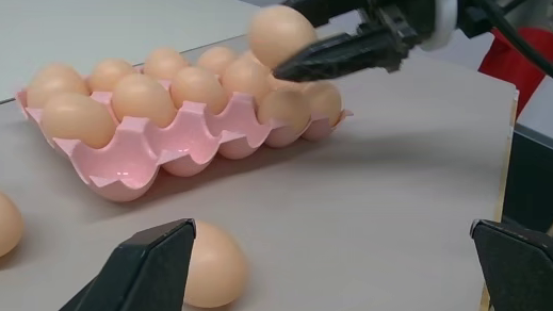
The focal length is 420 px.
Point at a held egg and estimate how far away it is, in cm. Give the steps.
Position in the image: (281, 35)
Endpoints: (251, 50), (302, 15)
Span in the image = √((302 − 251)² + (50 − 15)²) = 62 px
True span ≈ 4.1 cm
Depth = focal length × true span / span in the image = 420 × 4.1 / 62 = 27.8 cm
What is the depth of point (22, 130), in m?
0.302
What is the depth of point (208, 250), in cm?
19.7
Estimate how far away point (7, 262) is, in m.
0.207
